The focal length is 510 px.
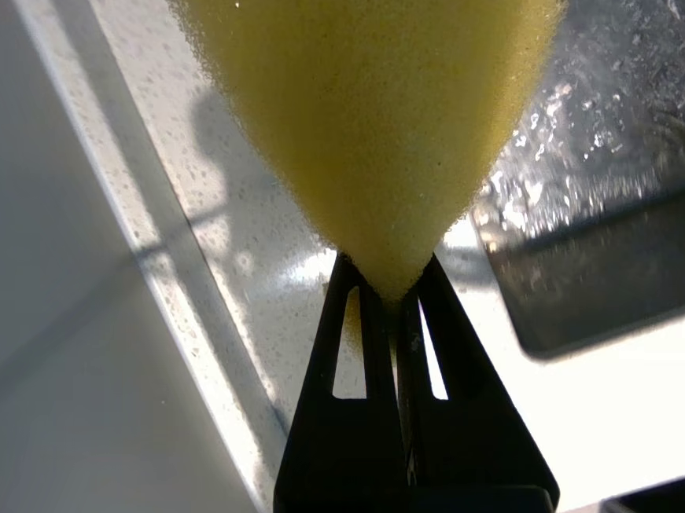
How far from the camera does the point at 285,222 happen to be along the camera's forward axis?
29.9cm

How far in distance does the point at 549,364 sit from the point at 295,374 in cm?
15.3

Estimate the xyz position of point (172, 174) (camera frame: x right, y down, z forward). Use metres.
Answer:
(-0.098, -0.047, 0.299)

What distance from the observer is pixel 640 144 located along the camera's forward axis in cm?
47.7

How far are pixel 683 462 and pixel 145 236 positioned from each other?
0.34m

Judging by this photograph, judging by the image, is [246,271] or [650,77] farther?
[650,77]

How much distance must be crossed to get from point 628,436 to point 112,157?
0.33 meters

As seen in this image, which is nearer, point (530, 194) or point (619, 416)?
point (619, 416)

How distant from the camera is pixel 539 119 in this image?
1.632 ft

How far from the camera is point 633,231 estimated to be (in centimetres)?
44.8

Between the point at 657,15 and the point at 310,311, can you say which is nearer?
the point at 310,311

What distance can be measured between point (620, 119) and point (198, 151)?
1.290 ft

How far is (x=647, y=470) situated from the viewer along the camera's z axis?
312 mm

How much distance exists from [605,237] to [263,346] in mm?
328

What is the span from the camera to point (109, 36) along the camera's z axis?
0.29 m

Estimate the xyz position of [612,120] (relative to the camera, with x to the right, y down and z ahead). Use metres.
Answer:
(0.253, -0.127, 0.478)

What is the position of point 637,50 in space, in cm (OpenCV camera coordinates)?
(27.2, -19.0, 47.0)

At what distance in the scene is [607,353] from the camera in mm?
298

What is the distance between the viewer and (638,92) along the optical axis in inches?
18.59

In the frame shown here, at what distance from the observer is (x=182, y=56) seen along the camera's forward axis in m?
0.28

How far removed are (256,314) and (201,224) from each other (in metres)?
0.06
